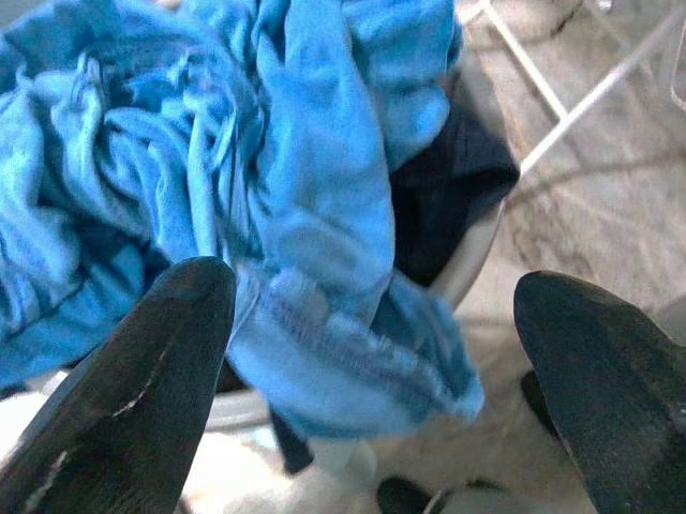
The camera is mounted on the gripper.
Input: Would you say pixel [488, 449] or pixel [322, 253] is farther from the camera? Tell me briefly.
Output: Pixel [488, 449], it's more distant.
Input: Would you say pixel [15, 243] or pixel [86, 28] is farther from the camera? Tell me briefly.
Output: Pixel [86, 28], it's more distant.
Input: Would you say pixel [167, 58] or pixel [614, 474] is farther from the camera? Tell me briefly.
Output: Pixel [167, 58], it's more distant.
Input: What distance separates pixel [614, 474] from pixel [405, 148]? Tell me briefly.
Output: I get 15.6 centimetres.
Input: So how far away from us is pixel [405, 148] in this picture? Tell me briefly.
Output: Approximately 19.9 centimetres.
